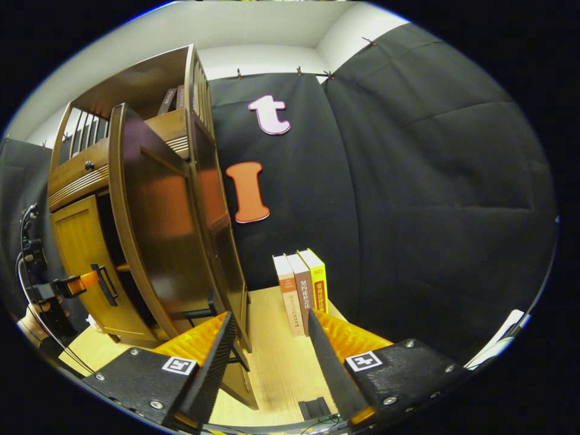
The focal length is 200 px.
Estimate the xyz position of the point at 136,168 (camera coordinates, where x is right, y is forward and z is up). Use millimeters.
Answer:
(-125, 117, 48)

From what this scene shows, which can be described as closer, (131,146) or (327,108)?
(131,146)

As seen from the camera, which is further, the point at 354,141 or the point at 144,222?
the point at 354,141

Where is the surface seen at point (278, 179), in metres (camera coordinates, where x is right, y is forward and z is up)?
(-0.055, 0.983, 0.226)

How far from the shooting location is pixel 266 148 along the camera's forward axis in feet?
3.154

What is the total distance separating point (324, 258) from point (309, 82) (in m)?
1.330

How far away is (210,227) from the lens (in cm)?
42.2

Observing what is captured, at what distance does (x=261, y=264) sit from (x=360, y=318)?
85.2 centimetres

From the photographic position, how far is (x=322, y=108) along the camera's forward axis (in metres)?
1.038

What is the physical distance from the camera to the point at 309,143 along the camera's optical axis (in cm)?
101.7

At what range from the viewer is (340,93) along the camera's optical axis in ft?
3.265

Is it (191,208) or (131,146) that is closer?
(131,146)

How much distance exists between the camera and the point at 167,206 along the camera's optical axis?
7.91 inches

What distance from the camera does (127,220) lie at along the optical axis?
96mm

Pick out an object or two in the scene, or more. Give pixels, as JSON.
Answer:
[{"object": "light wooden floor", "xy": [278, 368]}]

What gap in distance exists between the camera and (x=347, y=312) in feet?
3.693

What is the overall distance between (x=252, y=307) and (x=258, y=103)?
1237mm
